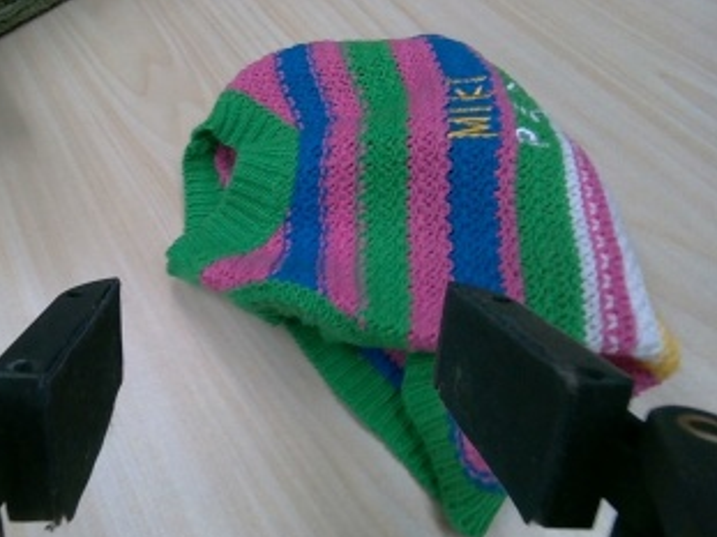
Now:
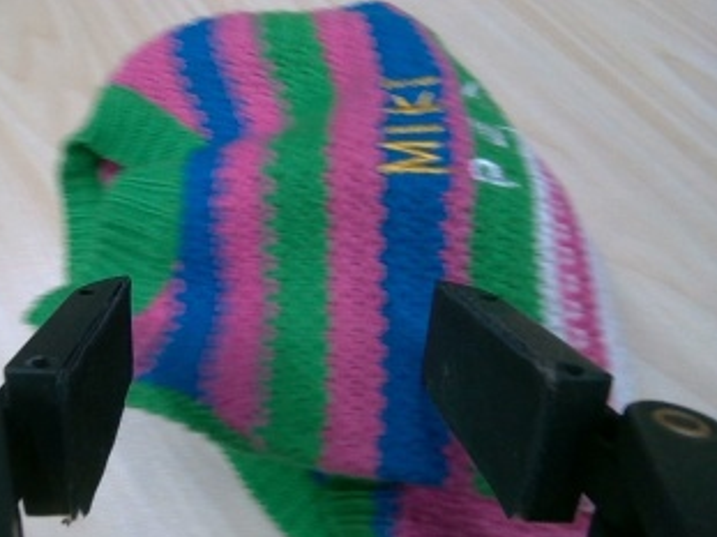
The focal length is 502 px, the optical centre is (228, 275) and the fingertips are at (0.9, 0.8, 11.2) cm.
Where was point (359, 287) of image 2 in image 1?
[430, 222]
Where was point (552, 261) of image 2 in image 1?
[578, 195]
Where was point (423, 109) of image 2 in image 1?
[477, 96]
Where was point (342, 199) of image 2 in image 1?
[418, 157]
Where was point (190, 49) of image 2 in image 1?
[290, 65]
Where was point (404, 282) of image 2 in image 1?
[465, 216]
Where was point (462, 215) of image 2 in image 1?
[508, 164]
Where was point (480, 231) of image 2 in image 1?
[523, 176]
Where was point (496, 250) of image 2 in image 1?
[536, 188]
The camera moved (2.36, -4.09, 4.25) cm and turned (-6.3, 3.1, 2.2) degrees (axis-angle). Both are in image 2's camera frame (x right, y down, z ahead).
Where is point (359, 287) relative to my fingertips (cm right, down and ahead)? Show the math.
Same point in image 1: (430, 222)
Lens distortion: small
With the camera's turn undone = (430, 222) rotated by (6.3, -3.1, -2.2) degrees = (399, 160)
Parallax in y = 160 - 287 = -127 px
Pixels from centre = 160 - 275 = -115 px
Depth = (focal length * move down - pixels from centre * move ahead) / parallax = (502 * (-4.09) - (-115) * 4.25) / (-127) = (-2053.18 - (-488.75)) / (-127) = -1564.43 / (-127) = 12.3 cm
Right of the camera = (x - centre x) * depth / focal length = (359 - 228) * 12.3 / 502 = 3.2 cm
Down from the camera = (y - centre y) * depth / focal length = (287 - 275) * 12.3 / 502 = 0.3 cm
From the fingertips = (right, down, depth) - fingertips = (3.2, 0.3, 12.3) - (0.9, 0.8, 11.2) = (2.3, -0.5, 1.1) cm
Would the fingertips close on that exact spot? maybe
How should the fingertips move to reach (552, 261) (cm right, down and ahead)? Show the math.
Same point in image 1: (578, 195)
Lens distortion: small
With the camera's turn undone = (578, 195) rotated by (6.3, -3.1, -2.2) degrees = (543, 128)
Parallax in y = 128 - 261 = -133 px
Pixels from centre = 128 - 275 = -147 px
Depth = (focal length * move down - pixels from centre * move ahead) / parallax = (502 * (-4.09) - (-147) * 4.25) / (-133) = (-2053.18 - (-624.75)) / (-133) = -1428.43 / (-133) = 10.7 cm
Right of the camera = (x - centre x) * depth / focal length = (552 - 228) * 10.7 / 502 = 6.9 cm
Down from the camera = (y - centre y) * depth / focal length = (261 - 275) * 10.7 / 502 = -0.3 cm
From the fingertips = (right, down, depth) - fingertips = (6.9, -0.3, 10.7) - (0.9, 0.8, 11.2) = (6.0, -1.1, -0.5) cm
Would the fingertips close on that exact spot? no
